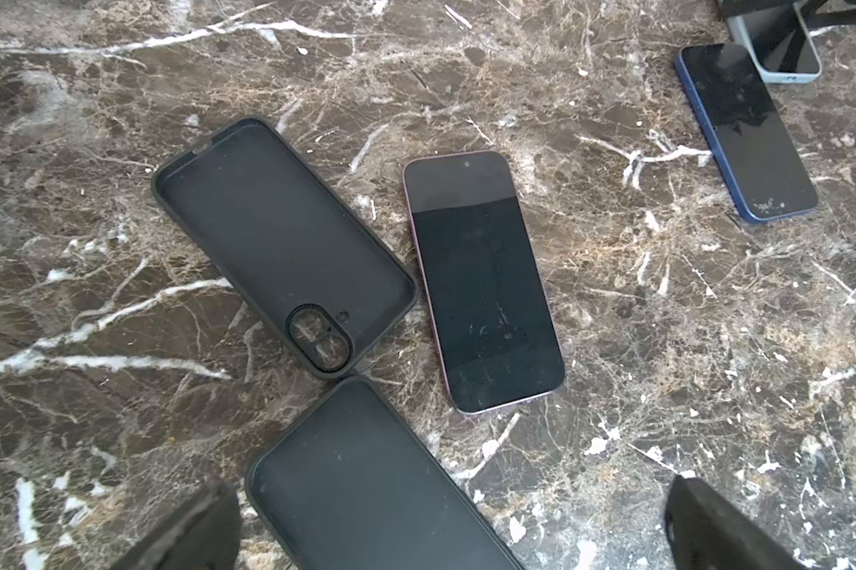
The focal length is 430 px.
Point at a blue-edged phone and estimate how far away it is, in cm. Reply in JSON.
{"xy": [757, 158], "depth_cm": 33.1}
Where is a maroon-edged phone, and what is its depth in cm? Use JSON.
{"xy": [500, 356], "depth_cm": 24.5}
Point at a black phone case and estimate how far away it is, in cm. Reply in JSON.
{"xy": [393, 546], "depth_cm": 21.1}
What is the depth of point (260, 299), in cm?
23.4
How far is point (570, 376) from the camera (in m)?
0.257
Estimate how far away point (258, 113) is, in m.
0.271
